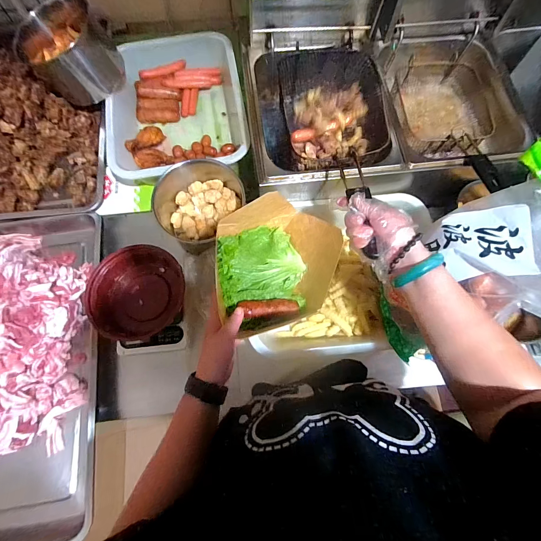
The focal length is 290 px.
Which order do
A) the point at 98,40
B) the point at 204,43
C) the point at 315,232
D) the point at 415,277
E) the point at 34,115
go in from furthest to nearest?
the point at 204,43, the point at 34,115, the point at 98,40, the point at 315,232, the point at 415,277

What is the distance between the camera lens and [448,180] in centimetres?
59.1

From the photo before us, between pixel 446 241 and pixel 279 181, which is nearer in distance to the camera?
pixel 446 241

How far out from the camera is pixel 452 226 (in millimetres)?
416

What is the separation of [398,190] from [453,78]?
1.085 ft

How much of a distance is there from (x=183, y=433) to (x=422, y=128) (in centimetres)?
75.7

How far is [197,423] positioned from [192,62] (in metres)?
0.825

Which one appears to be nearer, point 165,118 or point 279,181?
point 279,181

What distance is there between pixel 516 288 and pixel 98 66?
0.846m

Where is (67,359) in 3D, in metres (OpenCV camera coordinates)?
(-0.395, 0.173, 0.556)

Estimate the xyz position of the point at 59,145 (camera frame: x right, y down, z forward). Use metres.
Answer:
(-0.491, -0.290, 0.666)

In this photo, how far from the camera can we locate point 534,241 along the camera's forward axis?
0.359 meters

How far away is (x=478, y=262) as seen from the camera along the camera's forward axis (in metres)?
0.374

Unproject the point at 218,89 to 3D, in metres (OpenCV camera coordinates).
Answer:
(-0.137, -0.473, 0.749)

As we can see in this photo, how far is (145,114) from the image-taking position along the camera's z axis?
689mm

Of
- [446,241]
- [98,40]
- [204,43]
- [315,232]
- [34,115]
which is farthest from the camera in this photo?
[204,43]

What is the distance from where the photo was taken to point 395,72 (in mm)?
665

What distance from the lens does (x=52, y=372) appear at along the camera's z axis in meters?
0.538

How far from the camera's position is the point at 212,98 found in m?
0.746

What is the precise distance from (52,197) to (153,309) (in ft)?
1.225

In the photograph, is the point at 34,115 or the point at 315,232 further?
the point at 34,115

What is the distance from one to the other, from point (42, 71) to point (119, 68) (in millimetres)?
170

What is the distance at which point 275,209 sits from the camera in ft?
1.538
